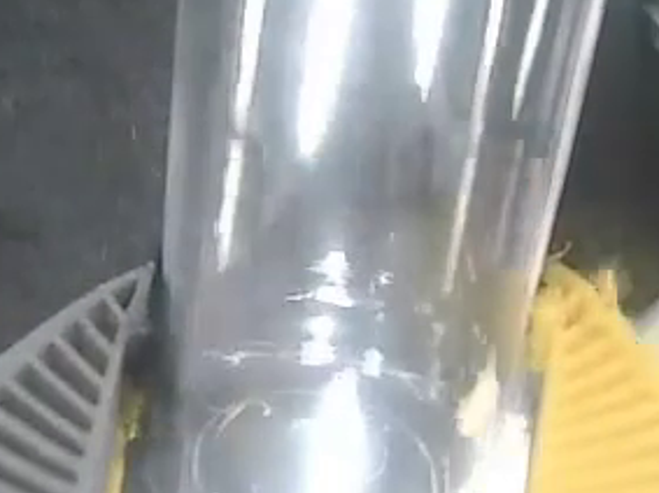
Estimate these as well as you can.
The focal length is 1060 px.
Query: How far is point (606, 212) from point (89, 236) in metres?
Result: 0.088 meters.
Query: What is the distance between point (615, 208) and point (571, 254), measured point to point in metres?
Result: 0.011 meters.
Query: Point (57, 449) from point (84, 380), distance in metres?
Result: 0.010 meters.
Query: Would you say point (57, 449) is behind point (89, 236), depth-wise, from the camera's view?
Result: No.
Query: When you look at this photo, can you tell me which of the two, point (103, 312) or point (606, 212), is positioned farther away from the camera that took it?
Result: Point (606, 212).
